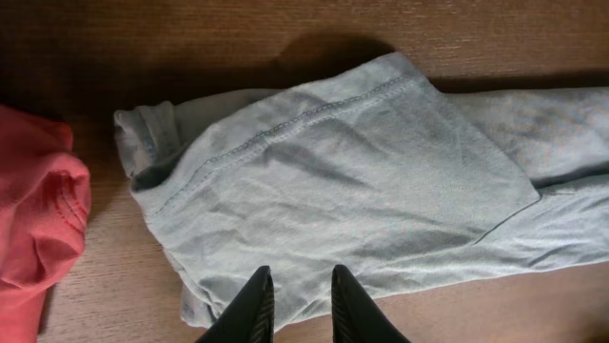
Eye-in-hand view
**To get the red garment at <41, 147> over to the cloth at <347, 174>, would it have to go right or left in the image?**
right

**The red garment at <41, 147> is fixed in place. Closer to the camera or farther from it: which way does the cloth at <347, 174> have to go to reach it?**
closer

